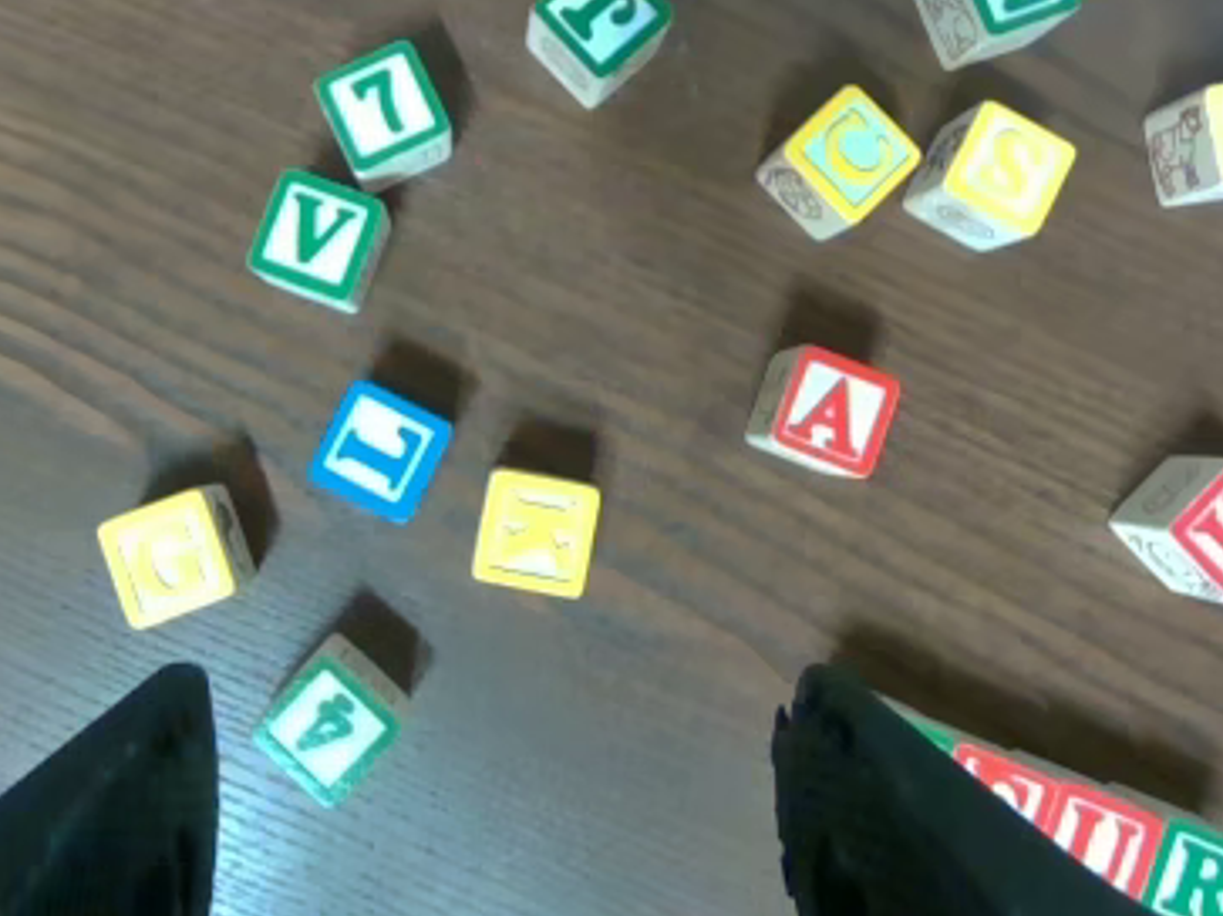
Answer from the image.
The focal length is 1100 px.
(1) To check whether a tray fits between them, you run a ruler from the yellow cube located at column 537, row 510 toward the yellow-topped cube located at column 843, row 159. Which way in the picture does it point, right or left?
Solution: right
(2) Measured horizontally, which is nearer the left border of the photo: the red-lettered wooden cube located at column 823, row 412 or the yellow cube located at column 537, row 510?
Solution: the yellow cube
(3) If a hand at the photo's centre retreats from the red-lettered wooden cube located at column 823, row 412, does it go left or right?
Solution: left
